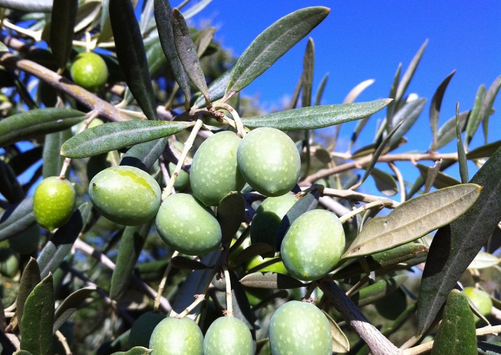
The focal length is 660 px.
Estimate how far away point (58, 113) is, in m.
0.265
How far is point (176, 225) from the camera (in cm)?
19.2
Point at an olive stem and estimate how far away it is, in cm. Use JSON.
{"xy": [358, 320], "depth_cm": 19.8}
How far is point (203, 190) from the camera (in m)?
0.191
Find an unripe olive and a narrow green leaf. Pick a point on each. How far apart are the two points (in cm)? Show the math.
Unripe olive: pixel (216, 168), depth ≈ 18.9 cm
Narrow green leaf: pixel (316, 116), depth ≈ 21.6 cm
Gap across the image ≈ 3.6 cm
Depth gap = 21.6 - 18.9 = 2.7 cm
Straight-line distance = √(gap across the image² + depth gap²) = √(3.6² + 2.7²) = 4.5 cm
